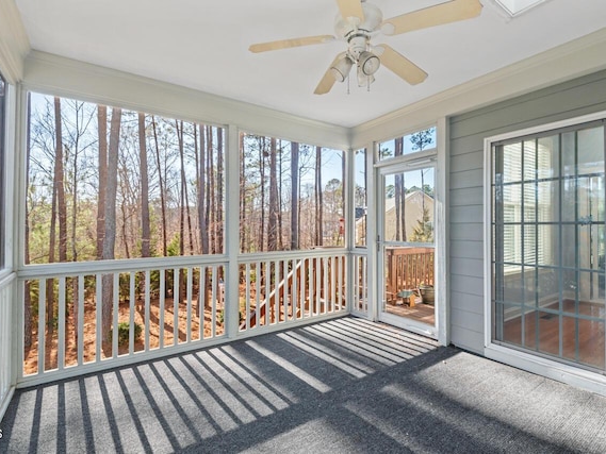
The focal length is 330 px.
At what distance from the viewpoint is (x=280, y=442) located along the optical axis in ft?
6.19

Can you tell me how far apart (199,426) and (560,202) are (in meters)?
3.07

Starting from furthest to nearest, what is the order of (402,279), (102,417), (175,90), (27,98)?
(402,279)
(175,90)
(27,98)
(102,417)

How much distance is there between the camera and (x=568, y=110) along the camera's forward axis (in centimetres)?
250

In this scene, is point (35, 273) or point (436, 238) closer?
point (35, 273)

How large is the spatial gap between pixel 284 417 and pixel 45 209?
2431mm

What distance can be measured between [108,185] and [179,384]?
1794 millimetres

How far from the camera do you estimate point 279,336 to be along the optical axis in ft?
12.0

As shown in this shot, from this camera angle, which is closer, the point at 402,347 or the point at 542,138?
the point at 542,138

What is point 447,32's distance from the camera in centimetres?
225

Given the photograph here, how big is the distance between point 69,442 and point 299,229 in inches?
113

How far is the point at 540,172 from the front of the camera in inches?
107

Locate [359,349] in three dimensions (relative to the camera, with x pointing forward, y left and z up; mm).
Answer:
(3250, -553, -1196)

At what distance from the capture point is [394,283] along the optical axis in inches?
161

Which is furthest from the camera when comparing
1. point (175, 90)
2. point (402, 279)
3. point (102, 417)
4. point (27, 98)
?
point (402, 279)

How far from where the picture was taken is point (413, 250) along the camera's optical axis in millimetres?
3808

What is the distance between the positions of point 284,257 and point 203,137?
161 cm

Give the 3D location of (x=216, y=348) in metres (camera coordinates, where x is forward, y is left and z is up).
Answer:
(3.33, 0.85, -1.21)

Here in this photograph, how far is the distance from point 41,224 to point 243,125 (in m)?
2.00

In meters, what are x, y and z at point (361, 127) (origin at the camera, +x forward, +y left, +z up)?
(4.27, -0.75, 1.28)

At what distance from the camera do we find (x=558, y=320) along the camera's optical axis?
2.64 meters

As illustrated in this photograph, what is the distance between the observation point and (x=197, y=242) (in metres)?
3.41

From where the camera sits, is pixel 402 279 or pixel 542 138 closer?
pixel 542 138
